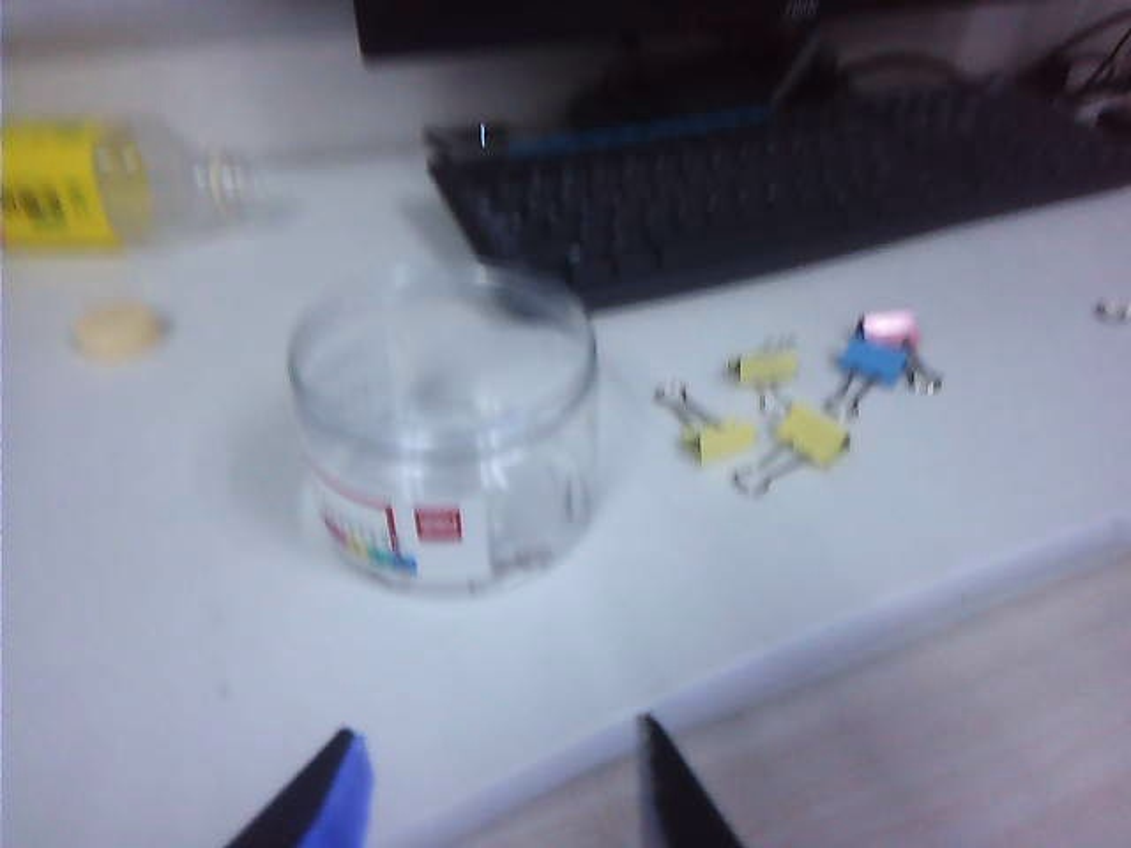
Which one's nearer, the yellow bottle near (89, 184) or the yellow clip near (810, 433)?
The yellow clip, I think.
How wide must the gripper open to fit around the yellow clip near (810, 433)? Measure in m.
My estimate is 0.026m.
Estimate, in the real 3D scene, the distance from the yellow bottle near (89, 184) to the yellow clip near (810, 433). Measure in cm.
Looks like 37.1cm.
